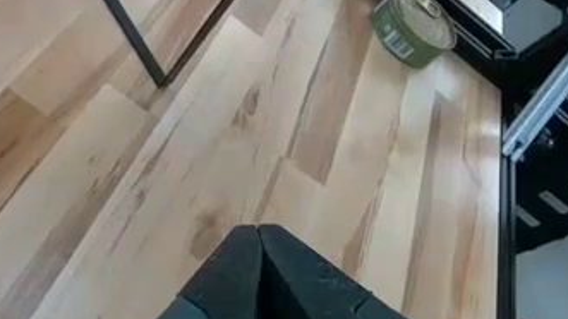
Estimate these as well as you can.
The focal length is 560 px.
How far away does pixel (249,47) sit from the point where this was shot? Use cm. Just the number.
46.5
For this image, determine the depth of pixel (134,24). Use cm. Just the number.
39.9
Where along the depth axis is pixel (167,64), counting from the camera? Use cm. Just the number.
40.0
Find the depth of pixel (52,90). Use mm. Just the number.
331
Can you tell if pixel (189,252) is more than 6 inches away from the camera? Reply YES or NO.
YES.
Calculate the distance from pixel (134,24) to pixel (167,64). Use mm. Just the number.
39
